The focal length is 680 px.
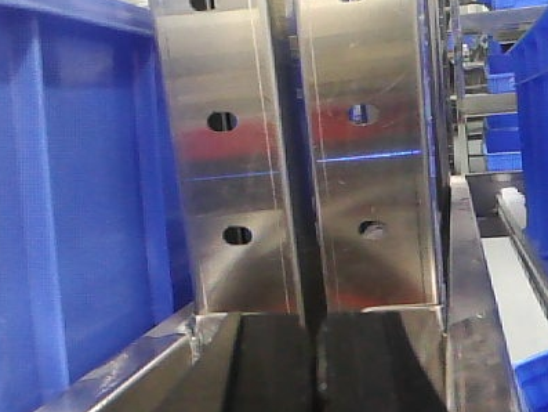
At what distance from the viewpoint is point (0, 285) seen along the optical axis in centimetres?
26.0

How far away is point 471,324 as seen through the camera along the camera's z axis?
31.3cm

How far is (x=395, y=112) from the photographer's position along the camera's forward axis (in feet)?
0.924

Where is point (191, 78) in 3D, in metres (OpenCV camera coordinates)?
(-0.036, -0.055, 0.291)

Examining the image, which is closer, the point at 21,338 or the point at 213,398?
the point at 213,398

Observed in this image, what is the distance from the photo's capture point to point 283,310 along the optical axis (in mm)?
340

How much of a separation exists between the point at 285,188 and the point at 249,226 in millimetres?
25

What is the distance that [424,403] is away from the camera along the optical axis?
0.091 metres

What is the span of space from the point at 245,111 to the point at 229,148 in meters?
0.018

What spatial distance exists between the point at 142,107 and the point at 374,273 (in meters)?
0.143

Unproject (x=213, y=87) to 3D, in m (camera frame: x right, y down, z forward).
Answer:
(-0.026, -0.050, 0.291)

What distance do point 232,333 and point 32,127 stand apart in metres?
0.178

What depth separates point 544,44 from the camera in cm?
39.5

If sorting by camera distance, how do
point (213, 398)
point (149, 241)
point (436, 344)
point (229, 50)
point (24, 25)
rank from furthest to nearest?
point (149, 241) → point (436, 344) → point (229, 50) → point (24, 25) → point (213, 398)

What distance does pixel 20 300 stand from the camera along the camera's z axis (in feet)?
0.886

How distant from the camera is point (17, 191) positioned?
26.2cm

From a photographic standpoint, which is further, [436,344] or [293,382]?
[436,344]
